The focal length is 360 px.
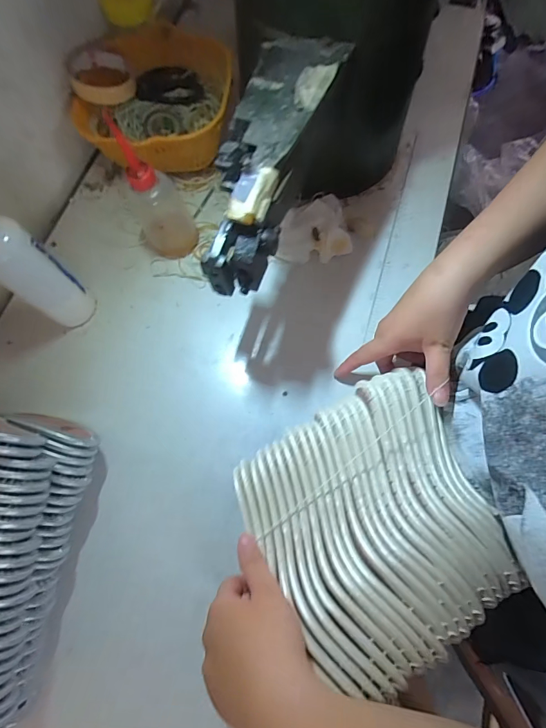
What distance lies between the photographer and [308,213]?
0.504m

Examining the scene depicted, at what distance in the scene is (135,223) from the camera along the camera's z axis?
0.518 m

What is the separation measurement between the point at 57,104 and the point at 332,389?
499 mm

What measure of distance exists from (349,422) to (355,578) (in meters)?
0.138

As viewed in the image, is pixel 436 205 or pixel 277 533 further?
pixel 436 205

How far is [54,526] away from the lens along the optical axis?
334mm

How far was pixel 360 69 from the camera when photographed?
37.4 centimetres

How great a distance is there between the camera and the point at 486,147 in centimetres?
142.6

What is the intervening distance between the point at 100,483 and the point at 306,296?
333mm

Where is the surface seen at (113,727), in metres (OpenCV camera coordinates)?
(-0.143, 0.326, 0.315)

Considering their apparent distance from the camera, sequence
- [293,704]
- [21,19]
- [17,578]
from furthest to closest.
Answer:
1. [21,19]
2. [17,578]
3. [293,704]

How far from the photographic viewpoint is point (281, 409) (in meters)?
0.425

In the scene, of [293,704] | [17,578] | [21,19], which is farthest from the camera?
[21,19]

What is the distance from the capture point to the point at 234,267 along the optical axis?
0.313 meters

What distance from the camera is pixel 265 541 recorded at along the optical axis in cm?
32.5

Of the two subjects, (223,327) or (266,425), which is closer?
(266,425)

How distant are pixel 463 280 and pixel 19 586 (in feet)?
1.437

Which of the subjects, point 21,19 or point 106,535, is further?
point 21,19

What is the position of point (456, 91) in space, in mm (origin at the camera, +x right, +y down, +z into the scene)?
(347, -514, 688)

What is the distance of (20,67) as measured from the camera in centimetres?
42.3

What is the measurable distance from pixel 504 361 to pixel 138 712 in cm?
43.0

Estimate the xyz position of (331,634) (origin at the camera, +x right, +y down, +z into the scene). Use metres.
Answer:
(0.047, 0.215, 0.276)

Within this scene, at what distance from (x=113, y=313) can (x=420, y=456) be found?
1.329 feet
